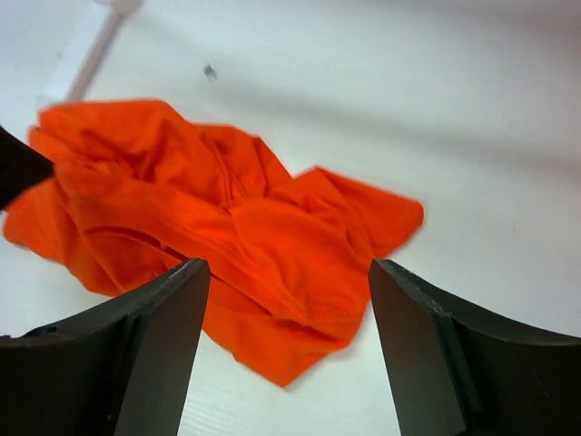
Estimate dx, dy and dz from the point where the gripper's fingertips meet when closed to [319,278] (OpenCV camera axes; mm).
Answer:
(29, 36, 178)

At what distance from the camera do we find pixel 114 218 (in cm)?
29.7

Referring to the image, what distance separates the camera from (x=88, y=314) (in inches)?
3.42

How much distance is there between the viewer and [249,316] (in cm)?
31.8

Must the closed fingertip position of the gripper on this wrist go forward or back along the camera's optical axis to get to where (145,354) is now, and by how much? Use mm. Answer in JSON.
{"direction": "back", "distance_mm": 61}

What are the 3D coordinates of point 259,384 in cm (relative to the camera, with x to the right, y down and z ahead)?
(-2.6, 15.6, 33.1)

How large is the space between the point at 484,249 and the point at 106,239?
0.35 meters

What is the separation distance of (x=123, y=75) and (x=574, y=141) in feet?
1.69

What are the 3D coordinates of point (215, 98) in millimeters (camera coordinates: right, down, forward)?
(-84, -138, 417)

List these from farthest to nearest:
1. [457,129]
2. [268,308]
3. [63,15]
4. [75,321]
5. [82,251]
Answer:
[63,15]
[457,129]
[82,251]
[268,308]
[75,321]

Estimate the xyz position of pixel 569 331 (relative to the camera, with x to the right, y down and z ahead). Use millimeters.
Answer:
(260, 105, 325)

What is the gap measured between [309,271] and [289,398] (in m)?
0.12

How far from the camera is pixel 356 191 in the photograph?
14.27 inches

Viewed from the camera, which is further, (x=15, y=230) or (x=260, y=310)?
(x=15, y=230)

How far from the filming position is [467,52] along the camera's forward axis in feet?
1.35

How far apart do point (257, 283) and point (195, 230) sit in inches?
2.98

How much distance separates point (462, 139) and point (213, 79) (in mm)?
290

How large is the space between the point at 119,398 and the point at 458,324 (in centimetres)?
7.4

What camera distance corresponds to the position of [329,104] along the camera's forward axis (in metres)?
0.41

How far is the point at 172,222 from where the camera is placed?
326mm

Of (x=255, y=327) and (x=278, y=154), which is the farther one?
(x=278, y=154)

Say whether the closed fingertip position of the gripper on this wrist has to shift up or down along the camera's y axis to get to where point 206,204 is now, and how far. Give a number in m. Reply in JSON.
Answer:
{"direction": "up", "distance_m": 0.032}

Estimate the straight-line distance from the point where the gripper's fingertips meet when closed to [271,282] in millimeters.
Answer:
172

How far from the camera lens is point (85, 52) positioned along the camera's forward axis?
0.42 meters

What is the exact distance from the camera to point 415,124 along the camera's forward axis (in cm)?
39.1

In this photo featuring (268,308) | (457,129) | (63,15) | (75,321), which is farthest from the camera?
(63,15)
